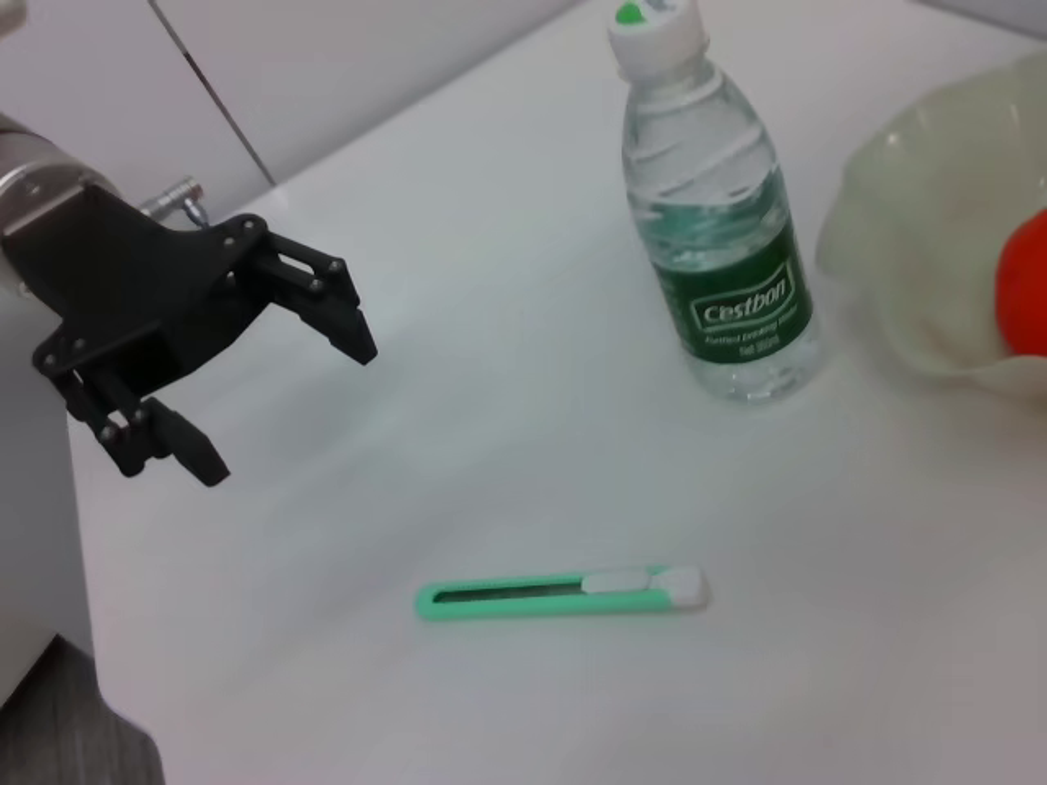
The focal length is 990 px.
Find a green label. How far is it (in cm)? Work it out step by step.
Location: (740, 311)
Opposite edges: (676, 322), (804, 280)
Size in pixels = √((804 − 676)² + (322 − 280)²) = 135 px
Real size ≈ 5.4 cm
Distance = focal length × real size / size in pixels = 990 × 5.4 / 135 = 39.6 cm
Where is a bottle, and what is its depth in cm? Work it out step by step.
Location: (704, 175)
Opposite edges: (633, 215), (782, 181)
Size in pixels = √((782 − 633)² + (215 − 181)²) = 153 px
Real size ≈ 5.8 cm
Distance = focal length × real size / size in pixels = 990 × 5.8 / 153 = 37.5 cm
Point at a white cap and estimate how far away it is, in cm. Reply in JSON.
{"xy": [656, 33], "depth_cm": 33.7}
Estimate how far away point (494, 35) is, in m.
0.82
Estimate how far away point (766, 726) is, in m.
0.34
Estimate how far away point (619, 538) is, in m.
0.42
